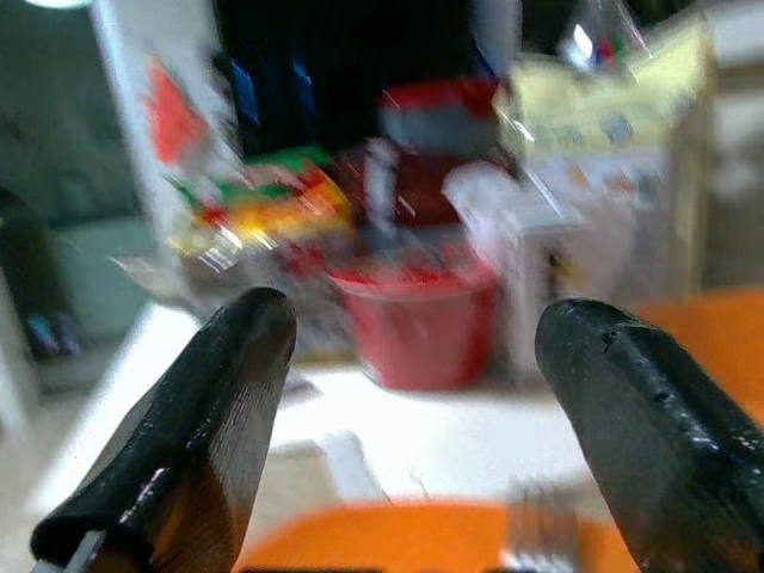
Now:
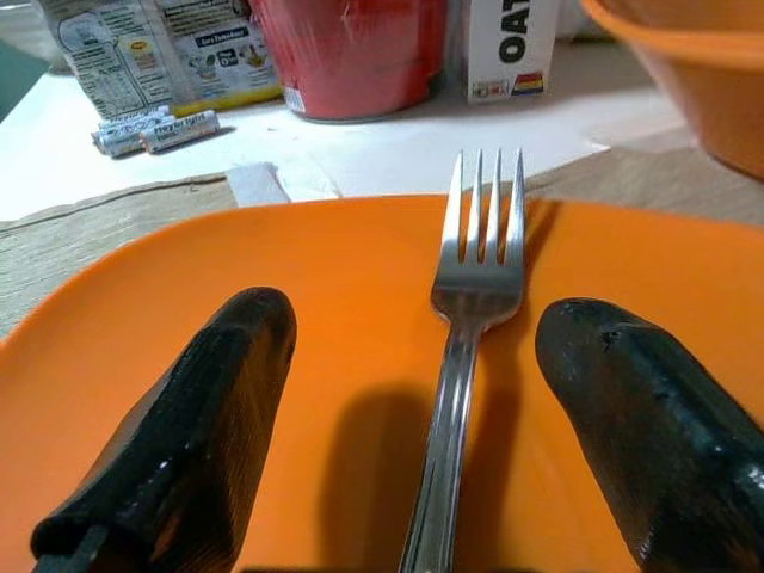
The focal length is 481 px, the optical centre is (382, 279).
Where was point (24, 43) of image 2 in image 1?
[145, 285]
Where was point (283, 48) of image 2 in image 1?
[366, 334]
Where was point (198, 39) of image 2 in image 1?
hidden
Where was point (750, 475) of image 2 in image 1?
on the gripper
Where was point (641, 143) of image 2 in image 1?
hidden
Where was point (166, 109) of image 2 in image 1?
hidden
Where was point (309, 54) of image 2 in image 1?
[388, 342]
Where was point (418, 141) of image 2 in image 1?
[475, 420]
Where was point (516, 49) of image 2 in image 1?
hidden
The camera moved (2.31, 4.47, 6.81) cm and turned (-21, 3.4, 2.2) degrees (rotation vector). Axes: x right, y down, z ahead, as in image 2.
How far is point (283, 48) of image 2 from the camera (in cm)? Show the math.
Same point in image 1: (366, 334)
Lens distortion: small
With the camera's turn undone = (366, 334) rotated by (21, -3.4, -2.2) degrees = (335, 156)
Shift in y = 156 - 48 = 108 px
Pixels from centre = 156 - 279 = -123 px
Depth = (focal length * move down - pixels from centre * move ahead) / shift = (481 * 4.47 - (-123) * 6.81) / 108 = (2150.07 - (-837.63)) / 108 = 2987.7 / 108 = 27.7 cm
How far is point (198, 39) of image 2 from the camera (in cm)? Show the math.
Same point in image 1: hidden, so can't triangulate
Depth by eye: about 30.7 cm
